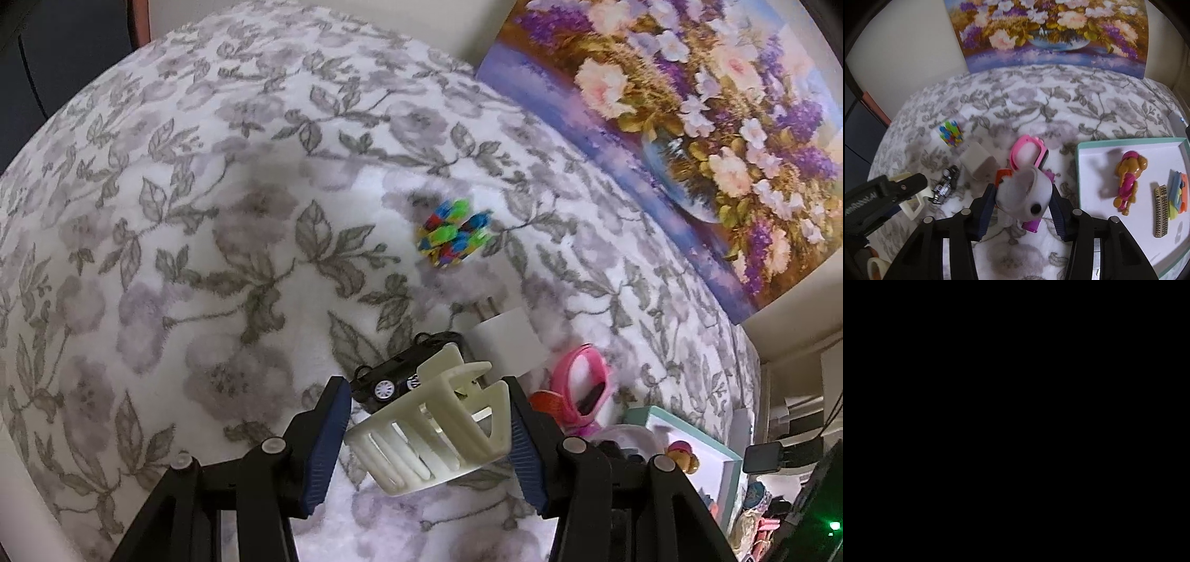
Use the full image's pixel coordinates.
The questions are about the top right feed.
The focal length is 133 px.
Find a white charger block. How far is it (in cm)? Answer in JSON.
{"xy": [979, 163], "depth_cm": 17.6}
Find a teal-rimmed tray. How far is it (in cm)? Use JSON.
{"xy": [1079, 172], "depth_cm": 13.8}
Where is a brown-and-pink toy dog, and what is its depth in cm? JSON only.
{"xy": [1129, 181], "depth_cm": 10.9}
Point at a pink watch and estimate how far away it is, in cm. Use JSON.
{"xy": [1028, 153], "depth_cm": 19.8}
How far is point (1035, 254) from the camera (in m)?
0.13
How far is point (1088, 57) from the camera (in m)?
0.26
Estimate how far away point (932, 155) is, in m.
0.24
